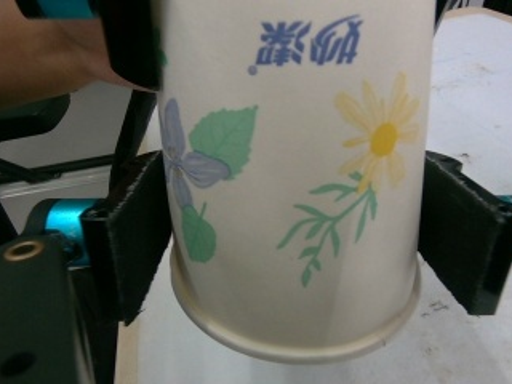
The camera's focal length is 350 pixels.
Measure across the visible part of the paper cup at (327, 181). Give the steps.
True size ~ 6.3 cm
Opposite edges: (168, 181), (421, 181)
Size in the image = 421 - 168 = 253 px
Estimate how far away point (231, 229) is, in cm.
7.9
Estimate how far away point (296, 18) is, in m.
0.06
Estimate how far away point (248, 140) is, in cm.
7.1
